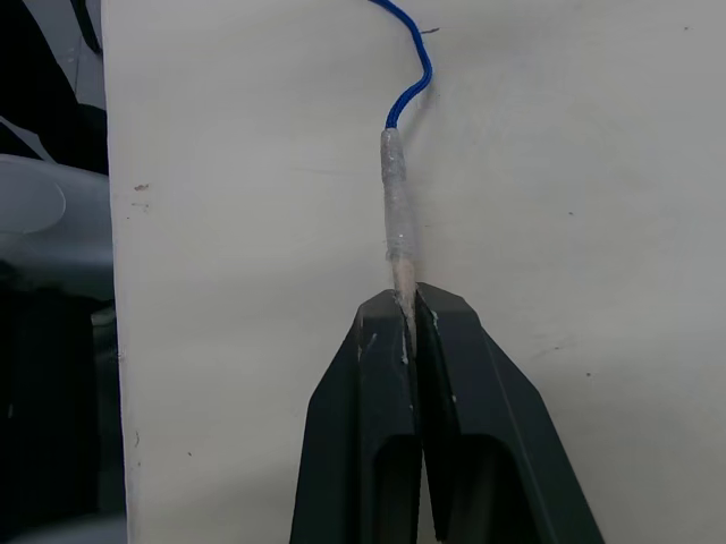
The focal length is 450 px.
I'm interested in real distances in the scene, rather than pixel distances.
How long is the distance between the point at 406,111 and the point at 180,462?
0.331 feet

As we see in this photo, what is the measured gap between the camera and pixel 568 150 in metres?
0.112

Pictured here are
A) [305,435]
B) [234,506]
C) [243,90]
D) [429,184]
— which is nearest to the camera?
[305,435]

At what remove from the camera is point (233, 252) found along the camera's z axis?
111mm

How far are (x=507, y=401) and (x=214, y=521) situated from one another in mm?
65

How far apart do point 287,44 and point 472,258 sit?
88 millimetres

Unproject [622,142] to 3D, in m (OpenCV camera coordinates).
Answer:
(0.065, -0.032, 0.111)

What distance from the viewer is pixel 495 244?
4.09 inches

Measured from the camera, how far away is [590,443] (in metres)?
0.087

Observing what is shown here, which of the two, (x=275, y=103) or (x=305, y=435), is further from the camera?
(x=275, y=103)

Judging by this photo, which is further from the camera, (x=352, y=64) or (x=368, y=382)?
(x=352, y=64)

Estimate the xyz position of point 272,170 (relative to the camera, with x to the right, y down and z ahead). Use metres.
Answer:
(-0.024, -0.026, 0.119)

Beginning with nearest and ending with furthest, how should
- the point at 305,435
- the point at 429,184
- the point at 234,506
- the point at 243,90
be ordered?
the point at 305,435, the point at 234,506, the point at 429,184, the point at 243,90

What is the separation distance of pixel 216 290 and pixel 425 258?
0.051m

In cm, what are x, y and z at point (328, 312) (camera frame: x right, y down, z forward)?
(-0.8, 1.0, 10.1)

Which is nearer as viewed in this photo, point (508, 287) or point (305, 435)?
point (305, 435)

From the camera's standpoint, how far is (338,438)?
0.062 m

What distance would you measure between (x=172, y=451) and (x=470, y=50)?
128 mm

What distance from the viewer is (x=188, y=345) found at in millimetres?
104

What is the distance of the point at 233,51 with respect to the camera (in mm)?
138

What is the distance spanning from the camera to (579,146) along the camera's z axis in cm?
11.2

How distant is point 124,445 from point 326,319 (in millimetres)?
52

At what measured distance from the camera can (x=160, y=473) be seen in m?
0.093
